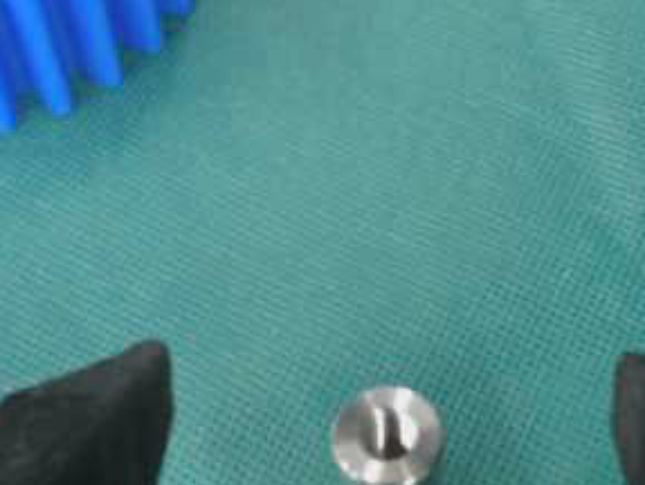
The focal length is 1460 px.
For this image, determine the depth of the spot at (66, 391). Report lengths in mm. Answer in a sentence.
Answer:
Its depth is about 136 millimetres.
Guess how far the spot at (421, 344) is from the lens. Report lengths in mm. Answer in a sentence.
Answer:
That's 211 millimetres.
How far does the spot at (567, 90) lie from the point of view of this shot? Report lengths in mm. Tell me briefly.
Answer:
Around 237 millimetres.
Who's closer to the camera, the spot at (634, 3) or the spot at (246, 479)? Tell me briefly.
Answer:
the spot at (246, 479)
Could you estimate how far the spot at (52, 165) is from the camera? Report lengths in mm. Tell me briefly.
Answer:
234 millimetres or so.
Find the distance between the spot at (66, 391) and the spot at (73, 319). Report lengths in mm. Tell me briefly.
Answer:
Around 82 millimetres.
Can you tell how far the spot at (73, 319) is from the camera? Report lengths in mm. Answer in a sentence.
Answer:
Its depth is about 217 millimetres.
